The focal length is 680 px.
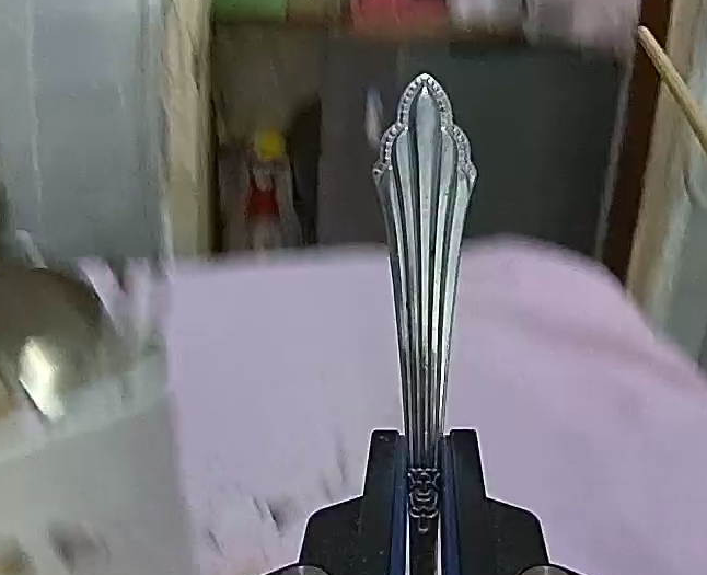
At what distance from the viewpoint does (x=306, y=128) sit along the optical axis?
175.3cm

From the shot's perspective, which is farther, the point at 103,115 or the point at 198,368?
the point at 103,115

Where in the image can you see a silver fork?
(425, 241)

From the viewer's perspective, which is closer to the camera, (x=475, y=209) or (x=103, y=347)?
(x=103, y=347)

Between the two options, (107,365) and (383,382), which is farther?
(383,382)

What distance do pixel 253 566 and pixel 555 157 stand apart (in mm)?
1199

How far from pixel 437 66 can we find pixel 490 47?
0.387ft

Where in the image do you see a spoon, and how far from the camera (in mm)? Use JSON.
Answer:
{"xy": [50, 345], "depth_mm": 165}

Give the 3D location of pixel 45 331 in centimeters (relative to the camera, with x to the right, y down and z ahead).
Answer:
(-8.1, 1.2, 16.3)

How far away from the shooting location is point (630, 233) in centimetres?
104.2

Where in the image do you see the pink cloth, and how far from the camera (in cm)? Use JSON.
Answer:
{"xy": [630, 416], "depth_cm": 35.0}

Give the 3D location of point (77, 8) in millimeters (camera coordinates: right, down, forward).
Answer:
(-321, -313, 674)

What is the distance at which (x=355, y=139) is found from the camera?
4.569 feet

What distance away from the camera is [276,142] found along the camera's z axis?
6.391 ft

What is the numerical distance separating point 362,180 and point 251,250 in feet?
1.75

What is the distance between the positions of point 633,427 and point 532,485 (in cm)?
7.8

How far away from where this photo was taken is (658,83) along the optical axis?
3.056 feet

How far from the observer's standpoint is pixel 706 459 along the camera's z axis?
12.26 inches

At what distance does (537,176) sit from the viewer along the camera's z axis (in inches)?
51.42

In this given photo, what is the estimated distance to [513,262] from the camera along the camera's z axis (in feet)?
1.66
